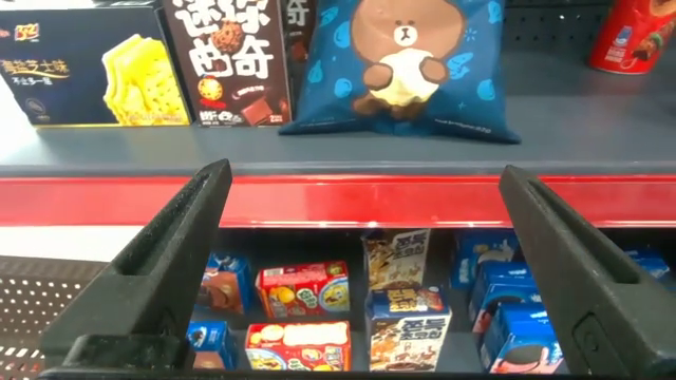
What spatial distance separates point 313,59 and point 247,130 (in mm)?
92

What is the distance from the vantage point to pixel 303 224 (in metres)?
0.280

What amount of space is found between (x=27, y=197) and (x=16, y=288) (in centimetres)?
7.6

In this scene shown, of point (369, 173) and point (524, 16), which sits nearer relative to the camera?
point (369, 173)

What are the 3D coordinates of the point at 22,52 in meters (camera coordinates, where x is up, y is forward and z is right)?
(0.127, 0.305, -0.281)

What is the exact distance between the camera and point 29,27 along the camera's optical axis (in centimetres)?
29.1

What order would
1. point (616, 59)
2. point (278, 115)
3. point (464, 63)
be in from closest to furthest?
1. point (464, 63)
2. point (278, 115)
3. point (616, 59)

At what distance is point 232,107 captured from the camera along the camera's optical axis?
32.2 centimetres

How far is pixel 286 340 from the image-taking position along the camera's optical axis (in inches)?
20.24

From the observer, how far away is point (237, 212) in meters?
0.281

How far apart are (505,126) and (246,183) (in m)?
0.216

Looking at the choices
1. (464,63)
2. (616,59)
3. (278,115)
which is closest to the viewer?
(464,63)

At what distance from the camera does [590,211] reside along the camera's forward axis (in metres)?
0.272

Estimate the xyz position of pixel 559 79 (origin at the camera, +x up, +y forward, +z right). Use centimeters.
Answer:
(13.7, 40.9, 26.1)

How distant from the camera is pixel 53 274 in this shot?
10.86 inches

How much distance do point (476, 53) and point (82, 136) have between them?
36.9 centimetres

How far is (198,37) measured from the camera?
281 millimetres

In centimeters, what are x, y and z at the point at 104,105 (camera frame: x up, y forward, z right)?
(8.7, 33.3, -22.8)

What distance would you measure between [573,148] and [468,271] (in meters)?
0.383

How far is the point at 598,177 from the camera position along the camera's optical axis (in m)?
0.268

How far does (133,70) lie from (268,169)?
0.526 ft

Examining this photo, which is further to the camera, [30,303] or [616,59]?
[616,59]
